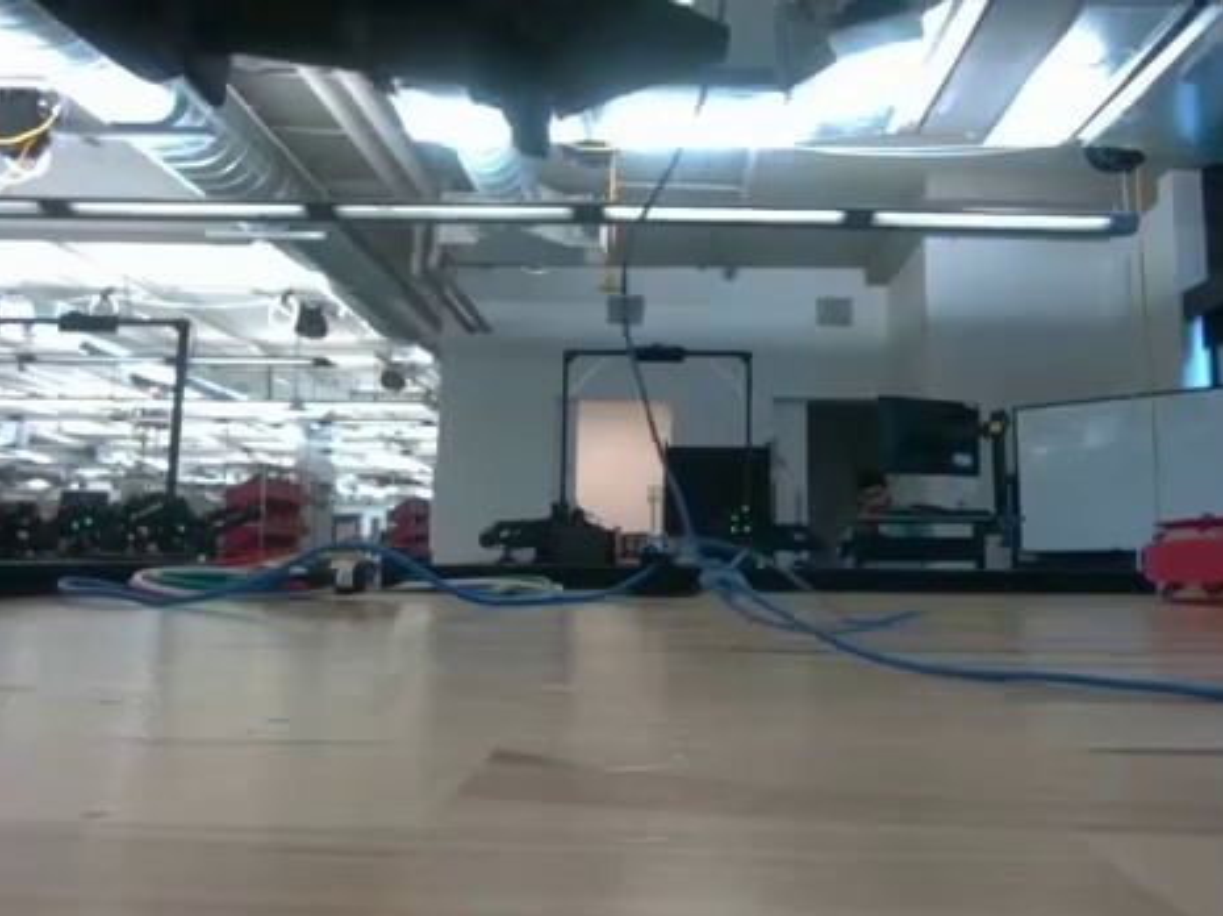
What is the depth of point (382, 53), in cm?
33.7
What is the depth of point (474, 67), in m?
0.330
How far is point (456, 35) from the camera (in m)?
0.328
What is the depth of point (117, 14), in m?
0.335
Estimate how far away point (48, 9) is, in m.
0.331
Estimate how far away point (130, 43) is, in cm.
35.0
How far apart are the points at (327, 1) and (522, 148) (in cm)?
11.3
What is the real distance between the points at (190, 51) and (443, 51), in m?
0.094
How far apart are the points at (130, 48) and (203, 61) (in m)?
0.044
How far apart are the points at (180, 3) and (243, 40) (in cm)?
2.3
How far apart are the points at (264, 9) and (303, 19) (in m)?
0.014
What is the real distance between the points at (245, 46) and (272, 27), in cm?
1.9
